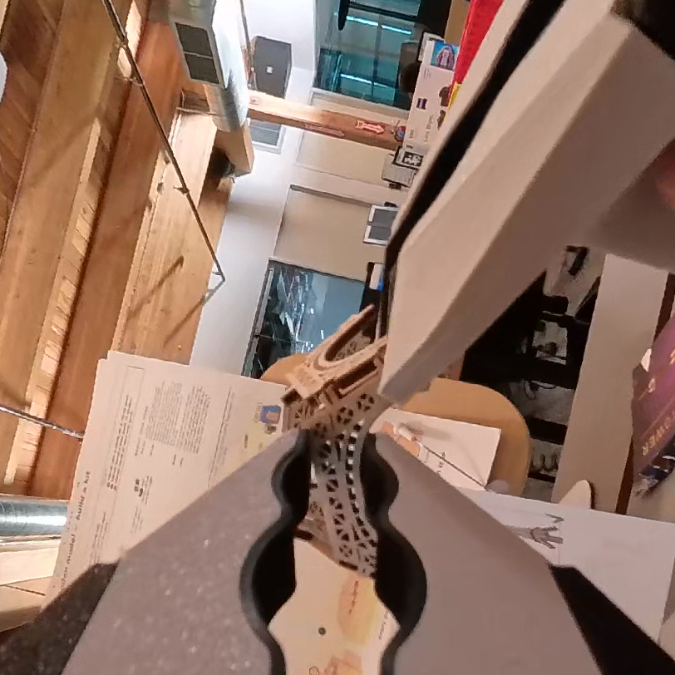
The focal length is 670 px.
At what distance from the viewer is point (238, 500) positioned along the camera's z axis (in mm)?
106

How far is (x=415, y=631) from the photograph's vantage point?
0.078m

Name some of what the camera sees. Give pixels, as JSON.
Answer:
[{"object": "curved lattice leg", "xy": [347, 514]}]

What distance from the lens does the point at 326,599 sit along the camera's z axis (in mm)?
480

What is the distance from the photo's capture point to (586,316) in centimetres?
257.4
